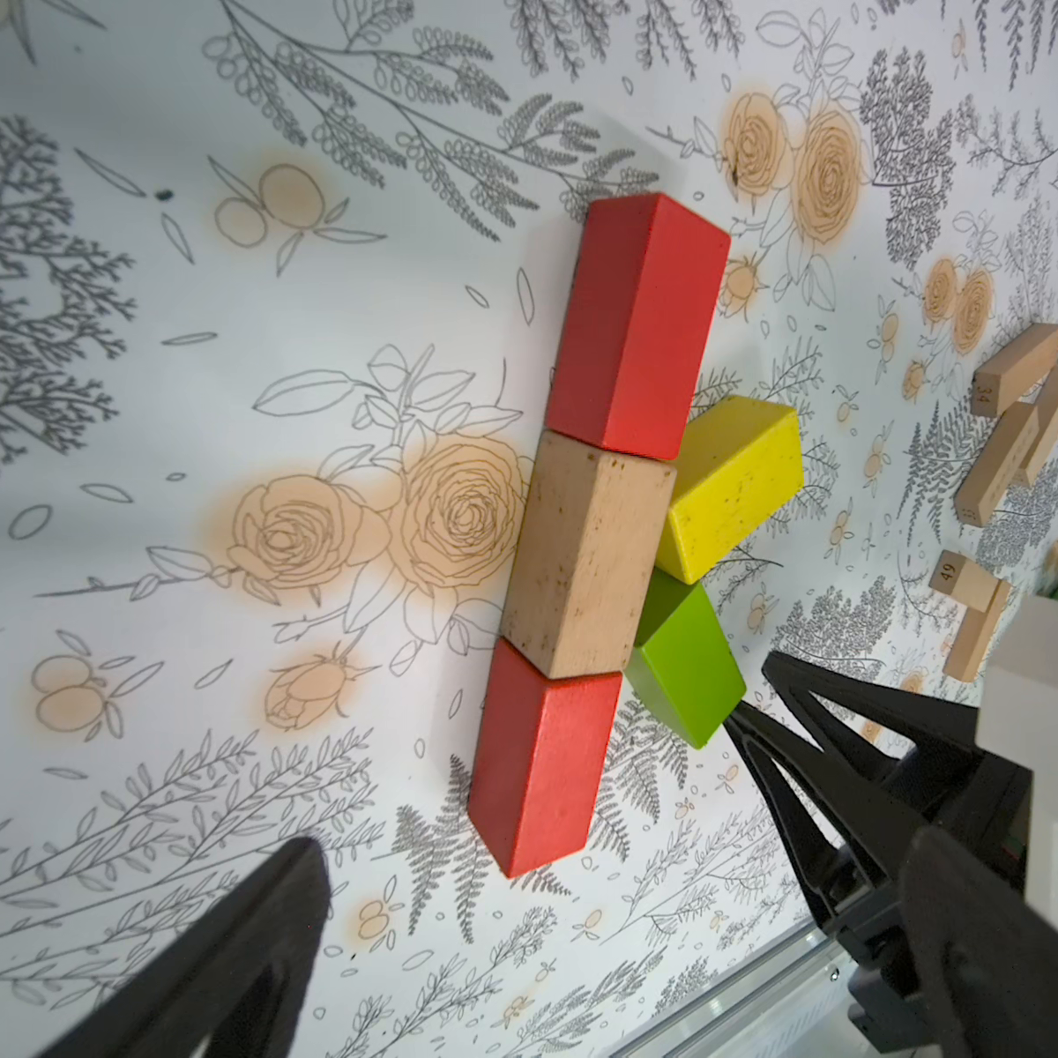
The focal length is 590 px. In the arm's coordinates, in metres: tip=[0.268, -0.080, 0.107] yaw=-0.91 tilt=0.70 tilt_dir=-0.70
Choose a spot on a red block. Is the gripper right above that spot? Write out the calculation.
Red block: at (653, 255)
Going straight down, the gripper lands at: (394, 635)
Error right in the picture ~ 0.061 m
Error up in the picture ~ 0.090 m
Picture right, in the arm's axes = (cos(yaw), sin(yaw)) = (cos(-0.91), sin(-0.91)) = (0.614, -0.790)
Picture up, in the arm's axes = (-sin(yaw), cos(yaw)) = (0.790, 0.614)
Move = error right * picture right + error up * picture up = 0.061 * (0.614, -0.790) + 0.090 * (0.790, 0.614) = (0.109, 0.007) m
Target = tip + move = (0.268, -0.080) + (0.109, 0.007) = (0.377, -0.073) m
Distance to move = sqrt(0.109**2 + 0.007**2) = 0.109 m
Lined up (within 0.02 m)? 0.109 >= 0.02, so no
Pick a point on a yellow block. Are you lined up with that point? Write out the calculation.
Yellow block: at (741, 450)
Going straight down, the gripper lands at: (394, 635)
Error right in the picture ~ 0.100 m
Error up in the picture ~ 0.039 m
Picture right, in the arm's axes = (cos(yaw), sin(yaw)) = (cos(-0.91), sin(-0.91)) = (0.614, -0.790)
Picture up, in the arm's axes = (-sin(yaw), cos(yaw)) = (0.790, 0.614)
Move = error right * picture right + error up * picture up = 0.100 * (0.614, -0.790) + 0.039 * (0.790, 0.614) = (0.092, -0.055) m
Target = tip + move = (0.268, -0.080) + (0.092, -0.055) = (0.360, -0.135) m
Distance to move = sqrt(0.092**2 + (-0.055)**2) = 0.107 m
Lined up (within 0.02 m)? 0.107 >= 0.02, so no
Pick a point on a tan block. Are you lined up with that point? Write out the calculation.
Tan block: at (600, 494)
Going straight down, the gripper lands at: (394, 635)
Error right in the picture ~ 0.045 m
Error up in the picture ~ 0.036 m
Picture right, in the arm's axes = (cos(yaw), sin(yaw)) = (cos(-0.91), sin(-0.91)) = (0.614, -0.790)
Picture up, in the arm's axes = (-sin(yaw), cos(yaw)) = (0.790, 0.614)
Move = error right * picture right + error up * picture up = 0.045 * (0.614, -0.790) + 0.036 * (0.790, 0.614) = (0.056, -0.013) m
Target = tip + move = (0.268, -0.080) + (0.056, -0.013) = (0.324, -0.093) m
Distance to move = sqrt(0.056**2 + (-0.013)**2) = 0.057 m
Lined up (within 0.02 m)? 0.057 >= 0.02, so no
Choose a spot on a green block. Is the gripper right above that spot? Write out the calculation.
Green block: at (682, 670)
Going straight down, the gripper lands at: (394, 635)
Error right in the picture ~ 0.080 m
Error up in the picture ~ -0.026 m
Picture right, in the arm's axes = (cos(yaw), sin(yaw)) = (cos(-0.91), sin(-0.91)) = (0.614, -0.790)
Picture up, in the arm's axes = (-sin(yaw), cos(yaw)) = (0.790, 0.614)
Move = error right * picture right + error up * picture up = 0.080 * (0.614, -0.790) + (-0.026) * (0.790, 0.614) = (0.029, -0.079) m
Target = tip + move = (0.268, -0.080) + (0.029, -0.079) = (0.297, -0.159) m
Distance to move = sqrt(0.029**2 + (-0.079)**2) = 0.084 m
Lined up (within 0.02 m)? 0.084 >= 0.02, so no
